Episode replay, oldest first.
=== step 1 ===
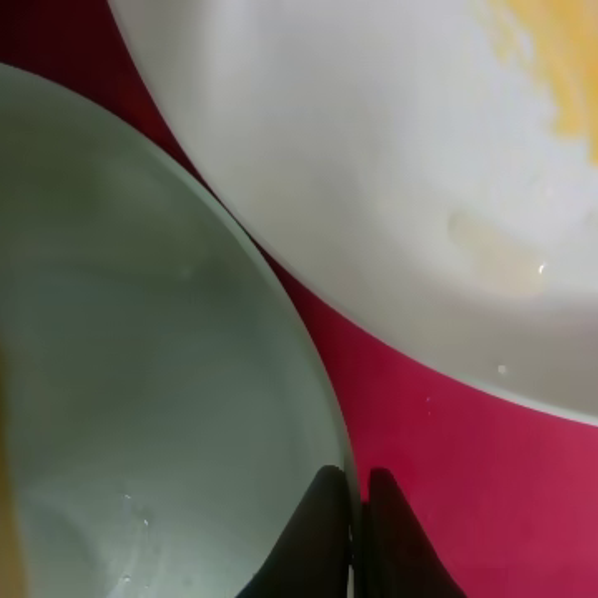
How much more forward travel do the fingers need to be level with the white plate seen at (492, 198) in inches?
0.8 inches in the pointing direction.

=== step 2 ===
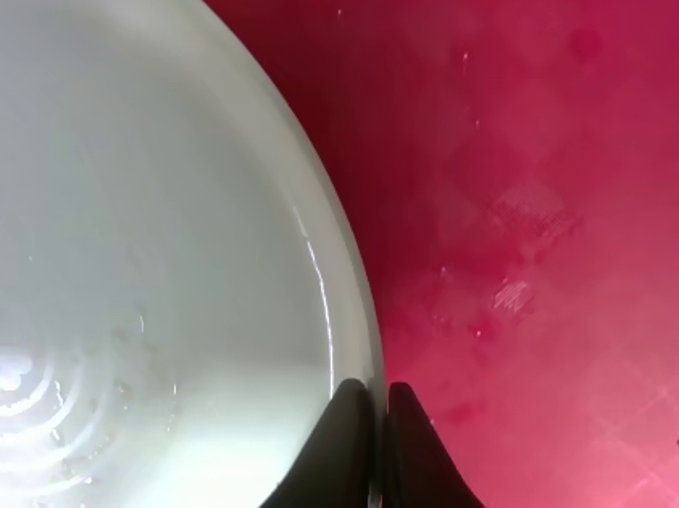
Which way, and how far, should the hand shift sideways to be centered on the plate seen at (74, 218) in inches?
From here, 2.5 inches left.

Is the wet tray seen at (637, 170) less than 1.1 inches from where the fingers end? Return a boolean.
false

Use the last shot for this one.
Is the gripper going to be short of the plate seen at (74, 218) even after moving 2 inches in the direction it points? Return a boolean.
false

